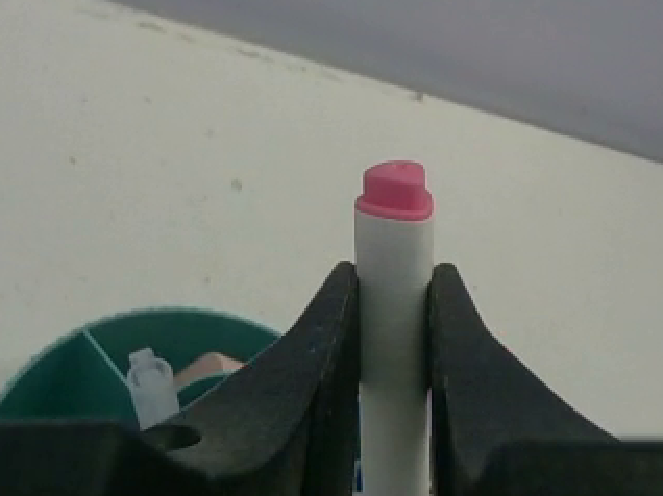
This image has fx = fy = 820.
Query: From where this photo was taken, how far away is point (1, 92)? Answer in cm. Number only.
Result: 48.4
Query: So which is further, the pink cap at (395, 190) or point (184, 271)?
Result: point (184, 271)
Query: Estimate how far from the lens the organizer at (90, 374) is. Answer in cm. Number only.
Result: 29.3
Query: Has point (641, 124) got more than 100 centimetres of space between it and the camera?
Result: Nope.
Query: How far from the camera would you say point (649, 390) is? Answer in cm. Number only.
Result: 57.4
